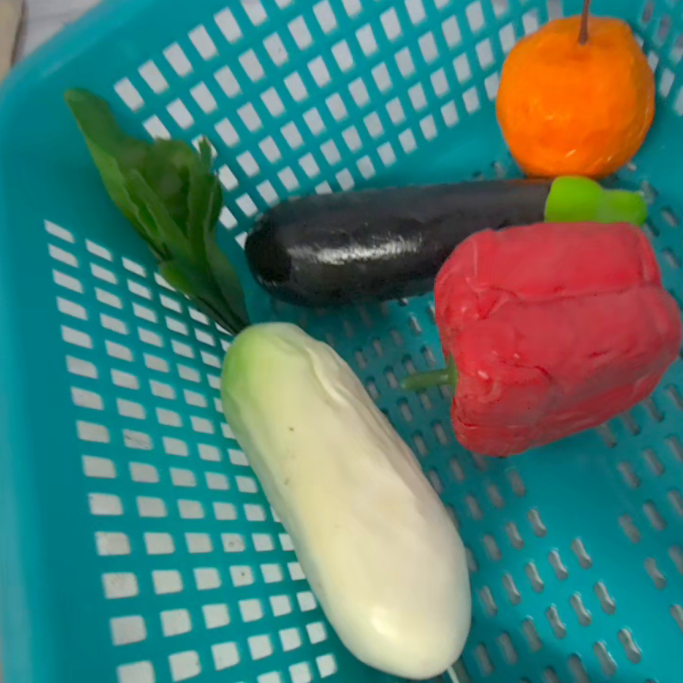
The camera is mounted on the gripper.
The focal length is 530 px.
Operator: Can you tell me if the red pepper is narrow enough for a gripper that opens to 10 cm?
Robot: Yes.
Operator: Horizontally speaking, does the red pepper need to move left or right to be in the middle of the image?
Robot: Left.
